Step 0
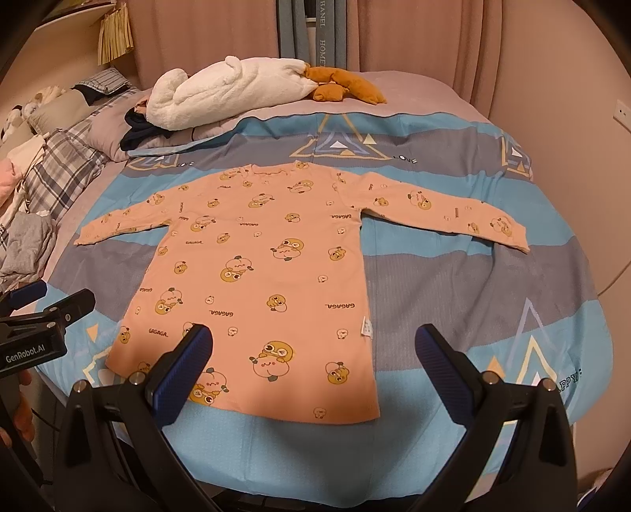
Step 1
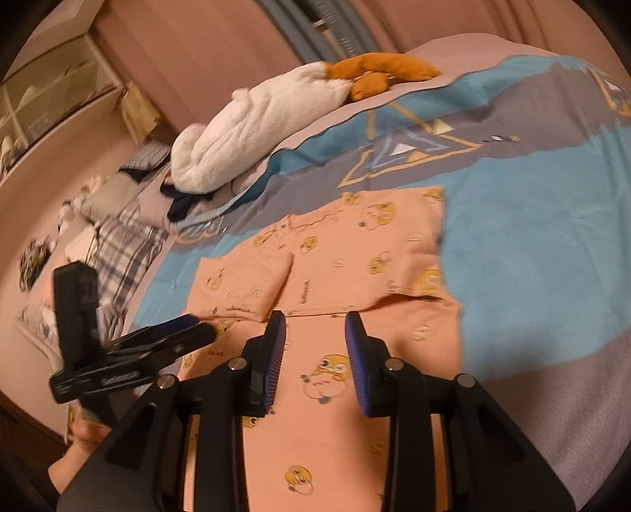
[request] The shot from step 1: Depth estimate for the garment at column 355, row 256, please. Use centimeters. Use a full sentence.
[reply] Seen from the camera, the garment at column 355, row 256 lies at a depth of 24.6 cm.
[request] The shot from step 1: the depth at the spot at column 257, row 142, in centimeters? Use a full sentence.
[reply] The spot at column 257, row 142 appears at a camera distance of 49.2 cm.
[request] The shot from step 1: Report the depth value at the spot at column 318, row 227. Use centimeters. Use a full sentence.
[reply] The estimated depth of the spot at column 318, row 227 from the camera is 32.2 cm.
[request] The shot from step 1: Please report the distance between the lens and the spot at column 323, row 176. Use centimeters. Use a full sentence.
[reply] The distance between the lens and the spot at column 323, row 176 is 42.3 cm.
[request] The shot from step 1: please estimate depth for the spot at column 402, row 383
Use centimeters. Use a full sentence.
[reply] The spot at column 402, row 383 appears at a camera distance of 6.6 cm.
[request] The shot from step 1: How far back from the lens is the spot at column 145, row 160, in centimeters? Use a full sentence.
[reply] The picture puts the spot at column 145, row 160 at a depth of 106.1 cm.
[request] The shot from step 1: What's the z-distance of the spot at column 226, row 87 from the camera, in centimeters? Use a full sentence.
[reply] The distance between the lens and the spot at column 226, row 87 is 100.8 cm.
